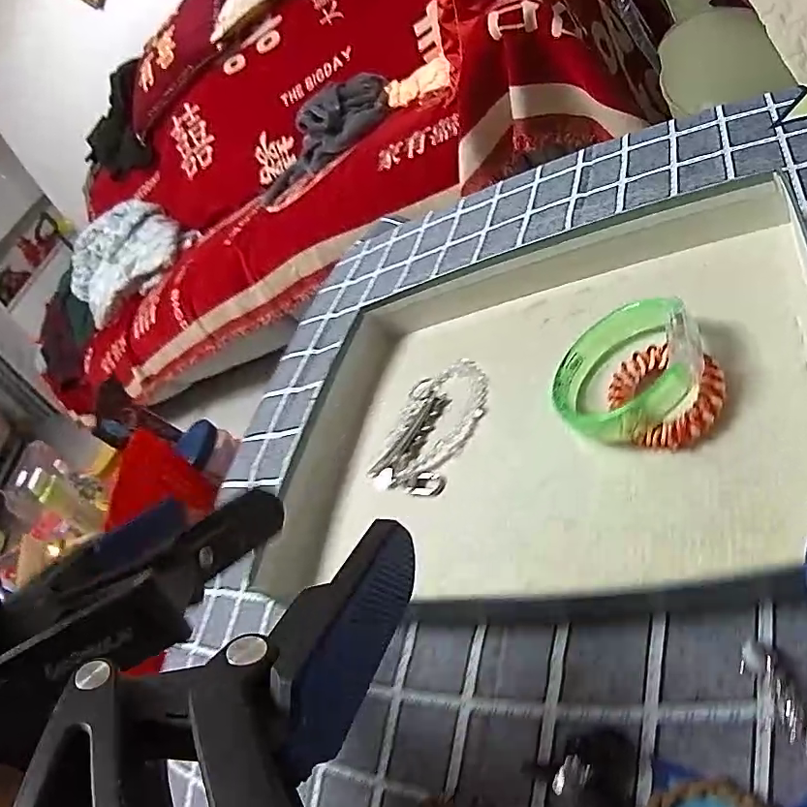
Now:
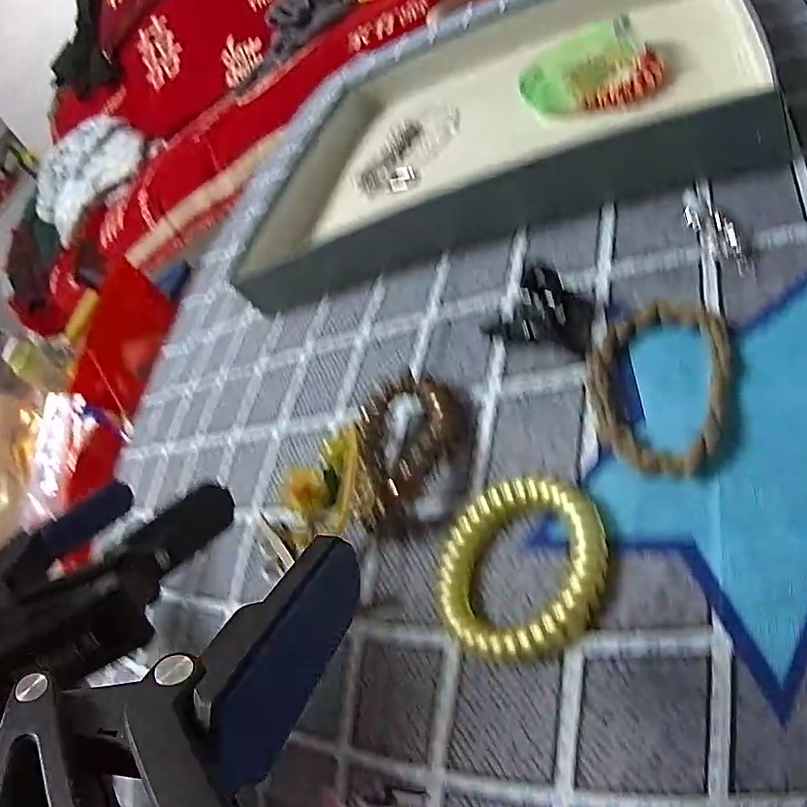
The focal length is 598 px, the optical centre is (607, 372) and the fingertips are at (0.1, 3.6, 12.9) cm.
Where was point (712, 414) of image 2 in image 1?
out of view
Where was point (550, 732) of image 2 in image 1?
out of view
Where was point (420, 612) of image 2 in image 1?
out of view
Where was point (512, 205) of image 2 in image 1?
[552, 611]
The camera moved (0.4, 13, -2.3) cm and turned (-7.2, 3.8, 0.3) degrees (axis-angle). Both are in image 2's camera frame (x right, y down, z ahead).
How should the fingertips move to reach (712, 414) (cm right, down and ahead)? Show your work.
Match in image 1: out of view, so can't triangulate
Depth ~ 16.3 cm
Right of the camera = (x - centre x) * depth / focal length = (712 - 607) * 16.3 / 598 = 2.9 cm
Down from the camera = (y - centre y) * depth / focal length = (414 - 372) * 16.3 / 598 = 1.1 cm
From the fingertips = (right, down, depth) - fingertips = (2.9, 1.1, 16.3) - (0.1, 3.6, 12.9) = (2.8, -2.5, 3.4) cm
Between the fingers? no
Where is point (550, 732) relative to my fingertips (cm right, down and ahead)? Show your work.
Match in image 1: out of view, so can't triangulate
Depth ~ 13.5 cm
Right of the camera ~ -1.5 cm
Down from the camera ~ 9.4 cm
From the fingertips = (right, down, depth) - fingertips = (-1.5, 9.4, 13.5) - (0.1, 3.6, 12.9) = (-1.6, 5.8, 0.6) cm
Between the fingers? no
